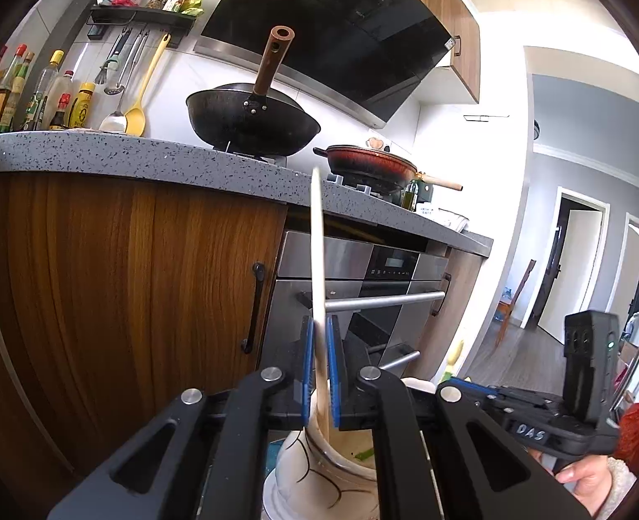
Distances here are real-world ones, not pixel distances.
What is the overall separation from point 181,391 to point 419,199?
45.67 inches

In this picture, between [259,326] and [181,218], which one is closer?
[181,218]

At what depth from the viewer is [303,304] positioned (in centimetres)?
43.4

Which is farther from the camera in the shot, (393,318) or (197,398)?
(393,318)

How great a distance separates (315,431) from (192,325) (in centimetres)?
28.3

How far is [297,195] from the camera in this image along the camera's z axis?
331mm

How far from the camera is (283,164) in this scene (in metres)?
0.586

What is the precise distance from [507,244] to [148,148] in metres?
1.242

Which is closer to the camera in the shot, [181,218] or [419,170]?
[181,218]

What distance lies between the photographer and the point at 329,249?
43.4cm

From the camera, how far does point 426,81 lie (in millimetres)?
994

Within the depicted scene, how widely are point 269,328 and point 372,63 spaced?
40.12 inches

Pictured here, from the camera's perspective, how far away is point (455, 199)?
1.129 m

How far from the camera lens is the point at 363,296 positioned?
0.533m

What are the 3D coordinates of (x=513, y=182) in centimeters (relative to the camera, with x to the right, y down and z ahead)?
(88.5, -35.7, 87.8)

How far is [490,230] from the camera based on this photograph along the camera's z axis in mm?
985

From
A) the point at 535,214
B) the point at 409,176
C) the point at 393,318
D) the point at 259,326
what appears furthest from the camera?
the point at 535,214

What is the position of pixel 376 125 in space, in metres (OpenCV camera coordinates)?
(0.266, -0.629, 1.064)

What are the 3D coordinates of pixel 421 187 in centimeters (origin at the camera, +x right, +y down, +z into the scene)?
(48.7, -34.4, 111.6)

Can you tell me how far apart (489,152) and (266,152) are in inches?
41.97

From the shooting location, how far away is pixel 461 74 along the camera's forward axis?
0.817 meters

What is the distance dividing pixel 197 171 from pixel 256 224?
115 mm

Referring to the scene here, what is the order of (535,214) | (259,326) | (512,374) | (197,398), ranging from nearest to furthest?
1. (197,398)
2. (259,326)
3. (512,374)
4. (535,214)
